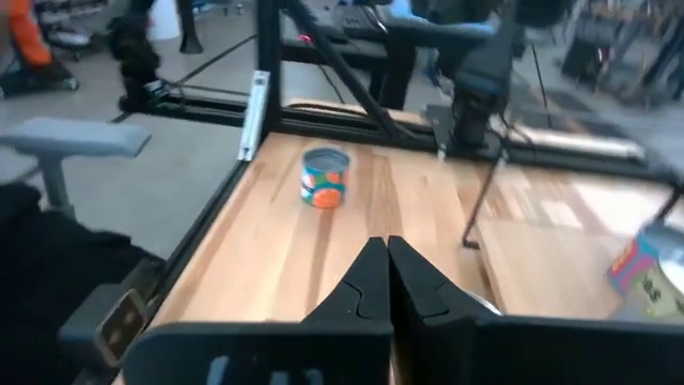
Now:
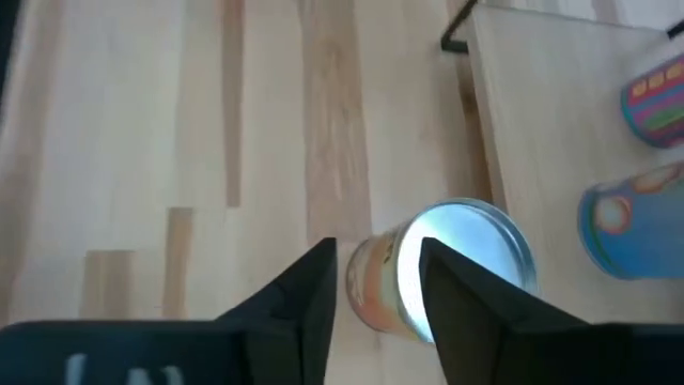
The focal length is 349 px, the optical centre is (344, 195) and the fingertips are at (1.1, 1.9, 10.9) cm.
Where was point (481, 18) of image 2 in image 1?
[483, 222]
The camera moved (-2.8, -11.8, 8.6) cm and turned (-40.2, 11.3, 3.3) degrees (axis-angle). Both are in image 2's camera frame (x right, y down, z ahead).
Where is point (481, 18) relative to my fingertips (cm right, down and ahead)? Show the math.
Same point in image 1: (483, 222)
Lens distortion: small
Corrected for the turn = (483, 222) rotated by (40.2, -11.3, -3.3) degrees = (421, -58)
Parallax in y = -58 - 18 = -76 px
Pixels from centre = -58 - 195 = -253 px
Depth = (focal length * move down - pixels from centre * move ahead) / parallax = (349 * (-11.8) - (-253) * 8.6) / (-76) = (-4118.2 - (-2175.8)) / (-76) = -1942.4 / (-76) = 25.6 cm
Right of the camera = (x - centre x) * depth / focal length = (481 - 344) * 25.6 / 349 = 10.0 cm
Down from the camera = (y - centre y) * depth / focal length = (18 - 195) * 25.6 / 349 = -13.0 cm
From the fingertips = (right, down, depth) - fingertips = (10.0, -13.0, 25.6) - (1.1, 1.9, 10.9) = (8.9, -14.9, 14.7) cm
Would the fingertips close on that exact spot? no
